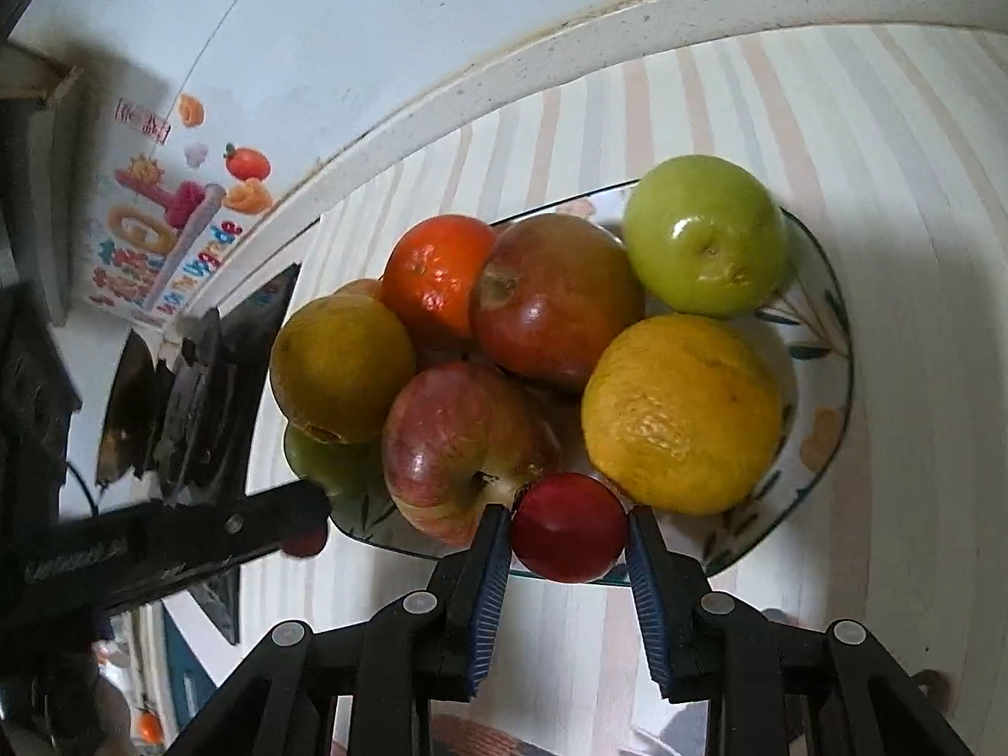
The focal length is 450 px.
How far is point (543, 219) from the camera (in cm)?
14.3
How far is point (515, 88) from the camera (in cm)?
27.3
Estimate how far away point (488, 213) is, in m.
0.259
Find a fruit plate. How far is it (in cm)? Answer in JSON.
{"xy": [801, 334], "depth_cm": 13.4}
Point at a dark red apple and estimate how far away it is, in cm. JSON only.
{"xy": [559, 288], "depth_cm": 13.3}
